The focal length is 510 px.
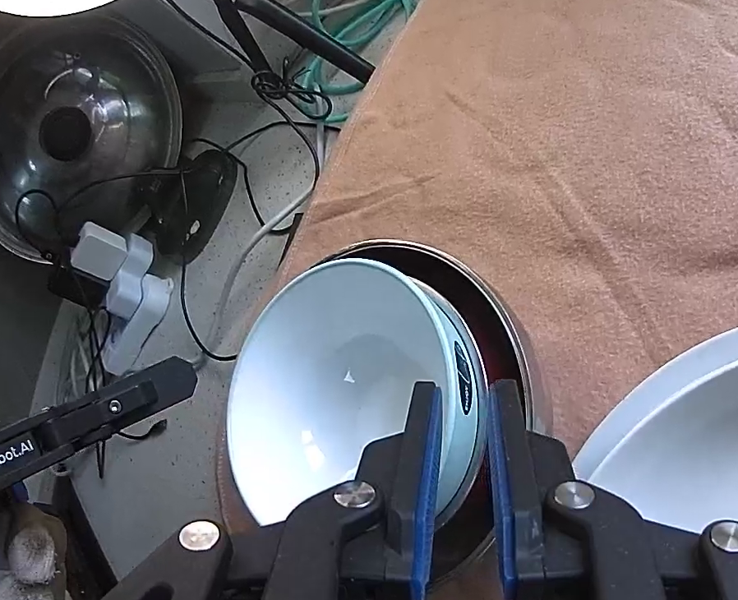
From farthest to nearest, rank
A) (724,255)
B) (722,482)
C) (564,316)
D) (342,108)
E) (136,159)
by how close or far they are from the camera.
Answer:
(136,159) → (342,108) → (564,316) → (724,255) → (722,482)

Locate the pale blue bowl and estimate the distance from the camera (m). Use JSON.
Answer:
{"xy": [339, 376], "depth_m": 0.182}

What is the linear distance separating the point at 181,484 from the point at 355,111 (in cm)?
35.2

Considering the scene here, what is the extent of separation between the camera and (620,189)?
218 millimetres

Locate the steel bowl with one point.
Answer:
(509, 318)

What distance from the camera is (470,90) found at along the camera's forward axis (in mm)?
300

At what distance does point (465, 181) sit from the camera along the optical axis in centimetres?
27.9

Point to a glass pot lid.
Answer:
(66, 129)

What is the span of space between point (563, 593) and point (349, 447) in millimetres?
122

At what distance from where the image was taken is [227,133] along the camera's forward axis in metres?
0.562

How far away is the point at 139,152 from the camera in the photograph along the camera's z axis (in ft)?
1.865

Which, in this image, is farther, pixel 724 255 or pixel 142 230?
pixel 142 230

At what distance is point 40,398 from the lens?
25.35 inches

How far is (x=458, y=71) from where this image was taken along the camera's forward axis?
31.3 cm

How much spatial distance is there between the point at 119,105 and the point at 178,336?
0.993ft

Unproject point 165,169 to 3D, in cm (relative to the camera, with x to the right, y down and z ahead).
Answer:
(-24.7, -14.8, 55.7)

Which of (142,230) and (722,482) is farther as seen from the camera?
(142,230)

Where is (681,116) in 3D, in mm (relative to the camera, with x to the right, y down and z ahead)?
(154, -92, 206)

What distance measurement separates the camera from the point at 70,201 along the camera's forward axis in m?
0.519

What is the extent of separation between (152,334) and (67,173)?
0.699 feet
